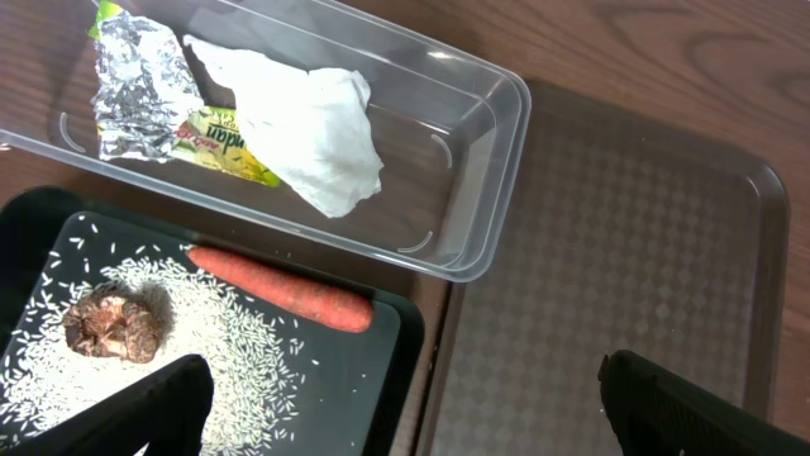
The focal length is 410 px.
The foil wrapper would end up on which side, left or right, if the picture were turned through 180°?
right
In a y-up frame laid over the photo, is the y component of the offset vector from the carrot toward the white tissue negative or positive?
positive
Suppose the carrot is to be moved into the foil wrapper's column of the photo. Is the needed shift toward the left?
yes
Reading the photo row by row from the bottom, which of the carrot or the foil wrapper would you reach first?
the carrot
